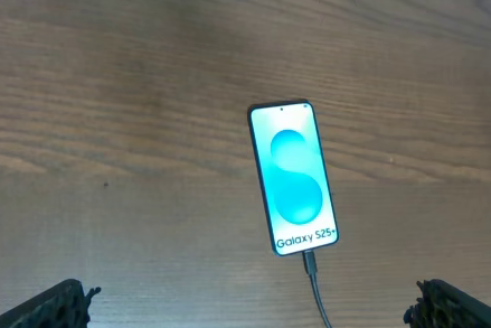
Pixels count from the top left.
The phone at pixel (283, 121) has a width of 0.075 m.
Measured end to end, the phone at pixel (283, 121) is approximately 0.158 m.
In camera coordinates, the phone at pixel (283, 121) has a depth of 0.391 m.
